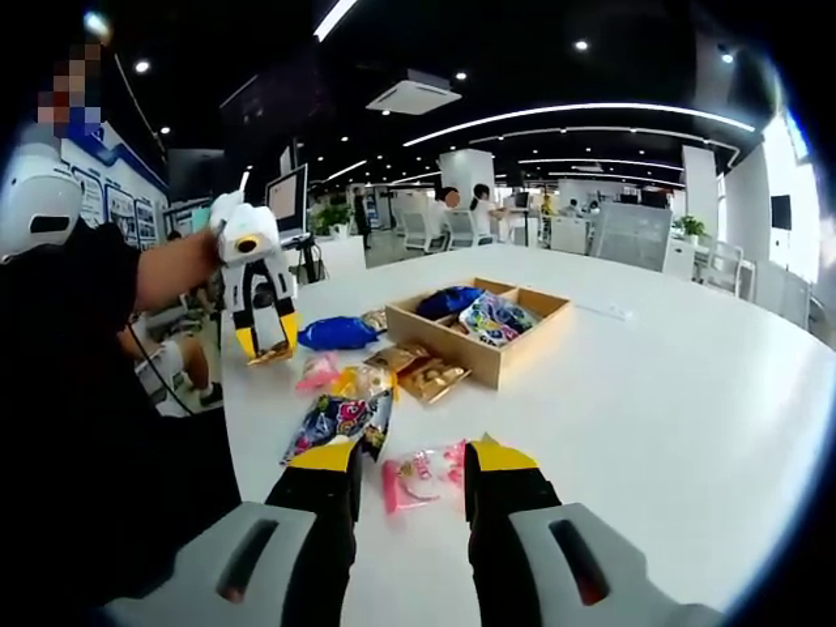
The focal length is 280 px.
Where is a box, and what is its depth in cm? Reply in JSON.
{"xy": [494, 365], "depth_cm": 26.2}
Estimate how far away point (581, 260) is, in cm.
83.0
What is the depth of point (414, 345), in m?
0.350
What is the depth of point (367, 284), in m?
0.710
